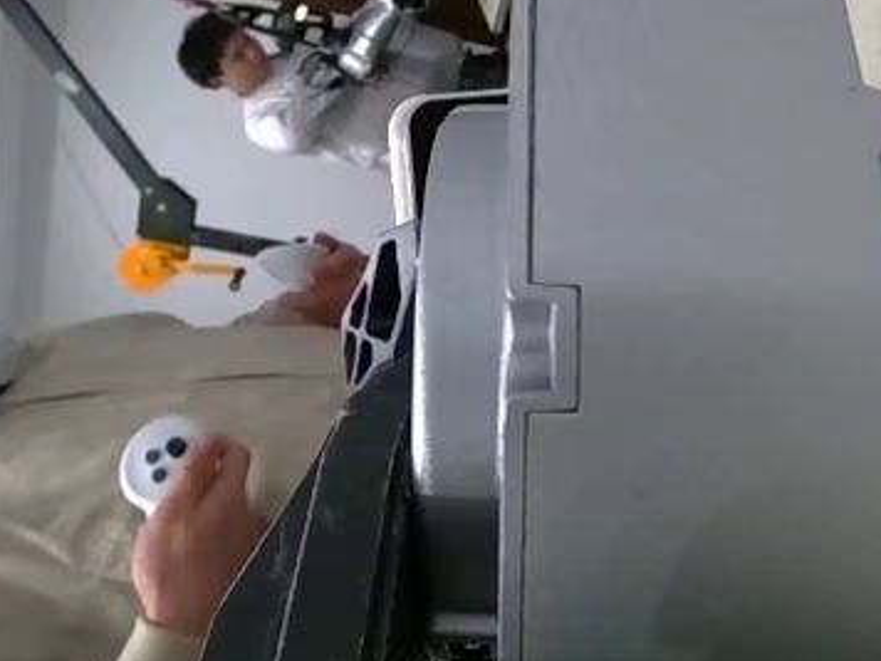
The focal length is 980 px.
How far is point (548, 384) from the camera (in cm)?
6.1
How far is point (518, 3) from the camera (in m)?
0.077
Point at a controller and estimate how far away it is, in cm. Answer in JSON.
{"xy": [154, 454], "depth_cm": 54.1}
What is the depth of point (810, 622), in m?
0.061
